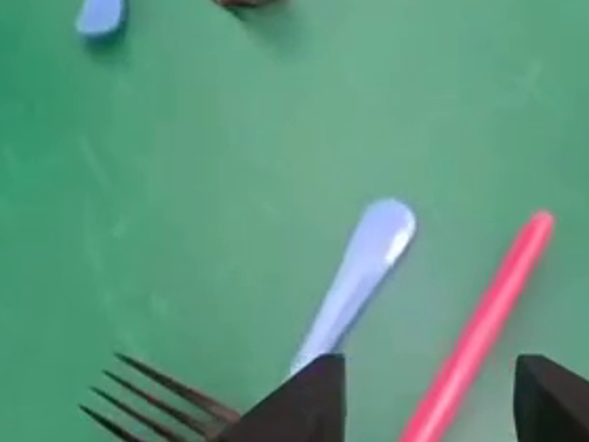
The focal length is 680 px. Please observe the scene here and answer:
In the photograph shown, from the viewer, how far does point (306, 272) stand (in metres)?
0.245

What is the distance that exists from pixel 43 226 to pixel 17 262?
0.052 ft

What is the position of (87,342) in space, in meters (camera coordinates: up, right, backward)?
(-0.042, -0.070, -0.240)

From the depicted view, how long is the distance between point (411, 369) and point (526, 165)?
0.094m

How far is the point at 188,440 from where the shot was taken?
8.65 inches

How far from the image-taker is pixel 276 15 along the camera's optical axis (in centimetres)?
30.5

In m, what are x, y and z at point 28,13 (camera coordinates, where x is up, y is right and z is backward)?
(0.089, -0.114, -0.316)

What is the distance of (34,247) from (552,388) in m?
0.216

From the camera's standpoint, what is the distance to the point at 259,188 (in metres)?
0.264

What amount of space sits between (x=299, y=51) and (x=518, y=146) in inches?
3.91

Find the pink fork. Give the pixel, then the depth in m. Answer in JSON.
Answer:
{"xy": [470, 342], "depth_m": 0.217}

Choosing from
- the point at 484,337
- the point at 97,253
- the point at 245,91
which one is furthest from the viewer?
the point at 245,91

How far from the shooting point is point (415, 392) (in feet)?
0.723

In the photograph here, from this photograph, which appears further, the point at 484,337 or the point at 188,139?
the point at 188,139

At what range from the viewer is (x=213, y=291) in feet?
0.802

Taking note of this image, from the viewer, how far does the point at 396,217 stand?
0.248 meters

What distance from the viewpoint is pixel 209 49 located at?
298 millimetres

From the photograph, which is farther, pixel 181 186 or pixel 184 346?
pixel 181 186
